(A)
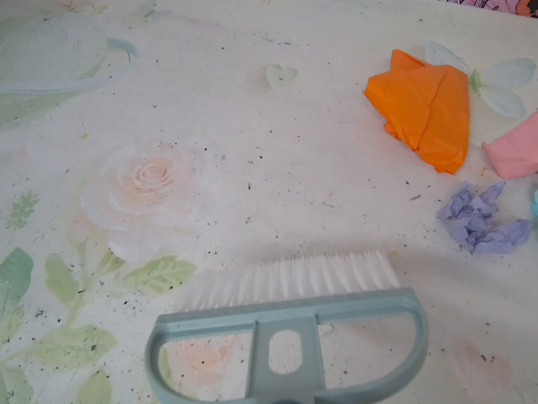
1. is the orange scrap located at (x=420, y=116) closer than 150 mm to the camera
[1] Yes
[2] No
2
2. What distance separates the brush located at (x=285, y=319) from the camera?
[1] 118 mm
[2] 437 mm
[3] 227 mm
1
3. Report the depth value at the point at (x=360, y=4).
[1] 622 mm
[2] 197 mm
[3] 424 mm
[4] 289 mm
3
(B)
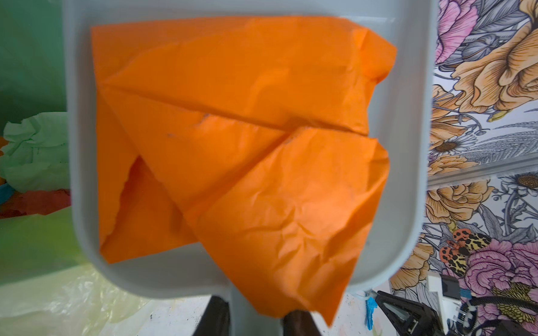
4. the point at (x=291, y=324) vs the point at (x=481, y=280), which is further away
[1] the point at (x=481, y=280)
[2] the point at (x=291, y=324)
1
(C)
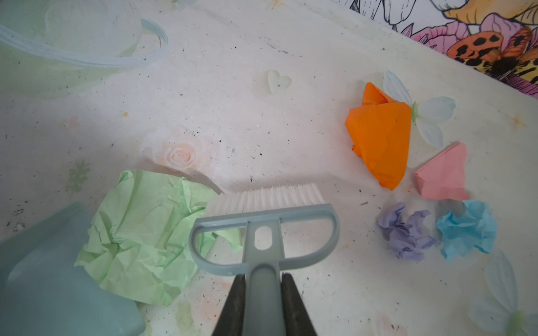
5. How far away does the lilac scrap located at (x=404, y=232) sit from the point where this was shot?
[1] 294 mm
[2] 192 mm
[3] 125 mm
2
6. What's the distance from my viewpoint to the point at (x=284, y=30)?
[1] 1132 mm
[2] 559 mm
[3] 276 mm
3
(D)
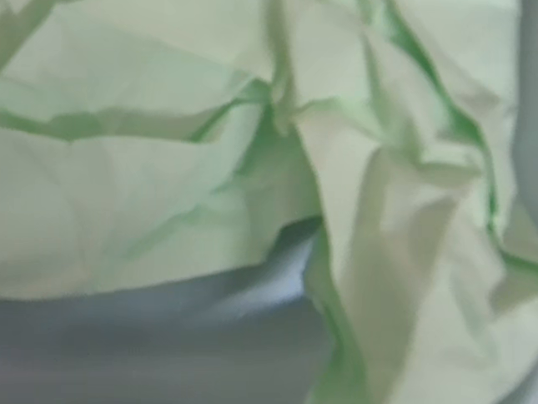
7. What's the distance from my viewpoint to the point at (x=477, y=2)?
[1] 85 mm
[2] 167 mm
1
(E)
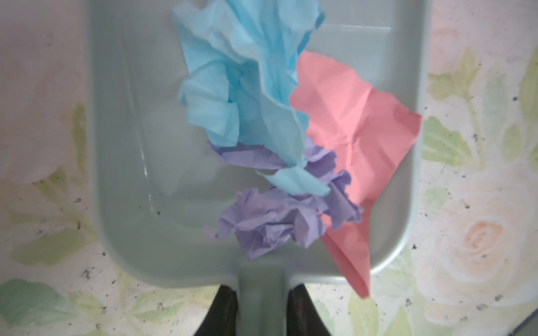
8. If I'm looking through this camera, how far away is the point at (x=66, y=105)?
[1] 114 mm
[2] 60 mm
1
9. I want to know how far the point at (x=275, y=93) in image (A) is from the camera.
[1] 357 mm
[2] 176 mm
1
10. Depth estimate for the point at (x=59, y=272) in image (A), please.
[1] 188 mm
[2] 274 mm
2
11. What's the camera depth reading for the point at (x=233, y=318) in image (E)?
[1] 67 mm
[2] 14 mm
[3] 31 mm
1
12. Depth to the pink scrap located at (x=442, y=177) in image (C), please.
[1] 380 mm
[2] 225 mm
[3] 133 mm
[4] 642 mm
2
